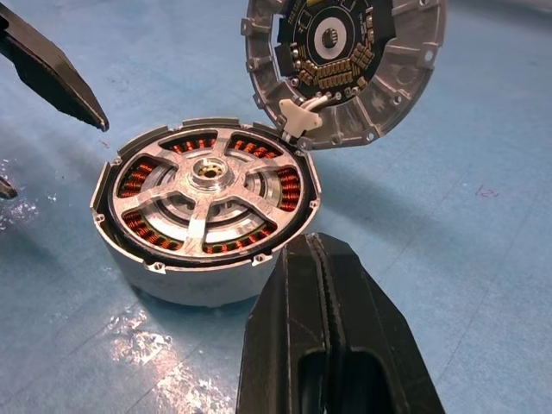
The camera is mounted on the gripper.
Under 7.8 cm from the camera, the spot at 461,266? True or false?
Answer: false
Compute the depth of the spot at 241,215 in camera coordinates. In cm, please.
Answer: 14.2
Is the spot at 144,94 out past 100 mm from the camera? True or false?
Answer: true
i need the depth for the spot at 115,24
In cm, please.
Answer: 36.0
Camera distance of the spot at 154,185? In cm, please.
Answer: 15.3
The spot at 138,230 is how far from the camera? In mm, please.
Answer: 135
